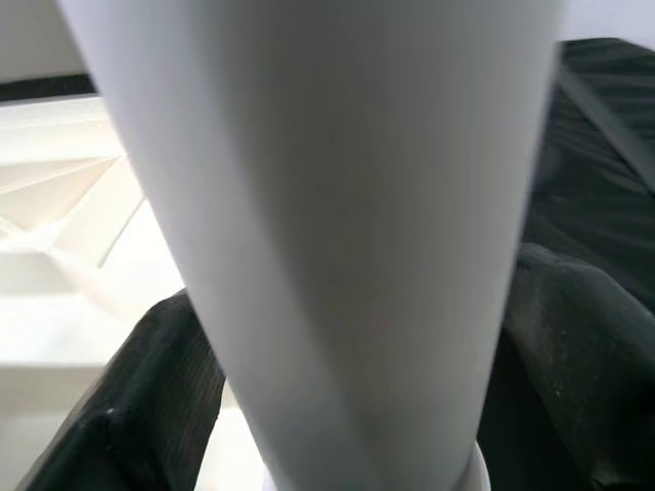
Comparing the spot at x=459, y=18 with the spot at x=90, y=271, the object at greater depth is the spot at x=90, y=271.
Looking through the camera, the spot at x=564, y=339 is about 7 cm away.
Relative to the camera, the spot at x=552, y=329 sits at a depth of 7 cm.
